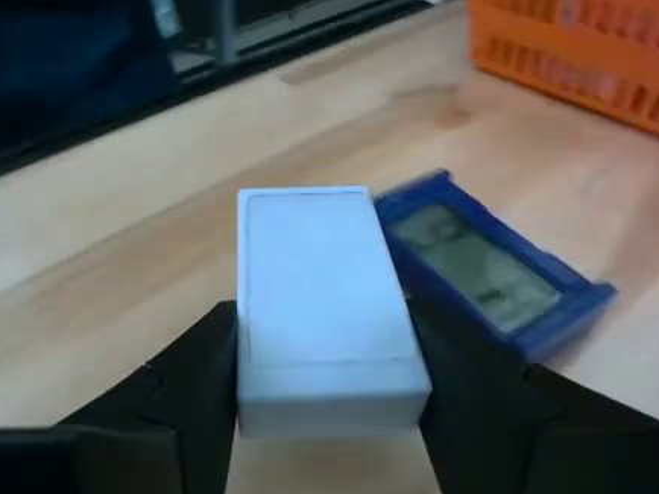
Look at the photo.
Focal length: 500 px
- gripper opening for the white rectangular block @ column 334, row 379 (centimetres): 3.2
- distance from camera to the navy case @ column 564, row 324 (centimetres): 11.4
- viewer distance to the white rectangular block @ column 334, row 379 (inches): 3.3
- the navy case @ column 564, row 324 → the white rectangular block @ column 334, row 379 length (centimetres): 6.3
